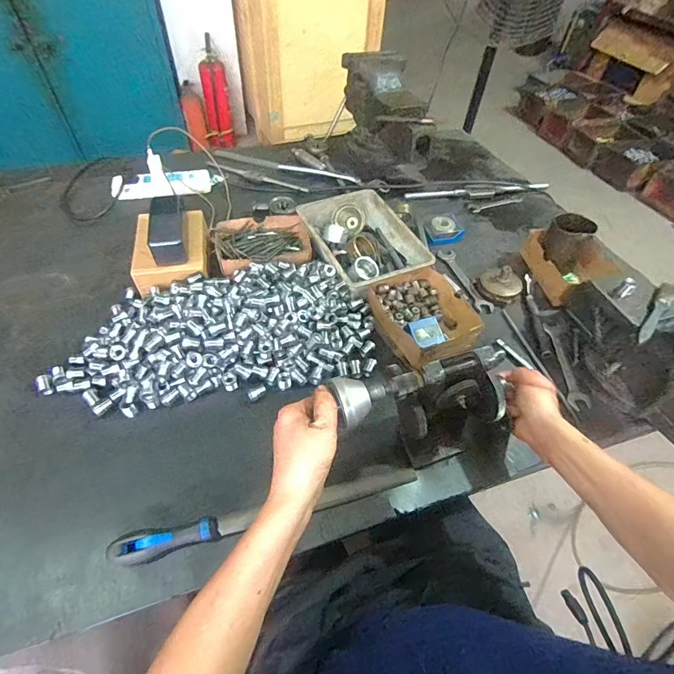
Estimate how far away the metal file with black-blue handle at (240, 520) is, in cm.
46.8
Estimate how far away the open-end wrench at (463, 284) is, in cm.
75.2
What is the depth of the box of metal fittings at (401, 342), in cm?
66.2
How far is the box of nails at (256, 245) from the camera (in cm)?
75.0
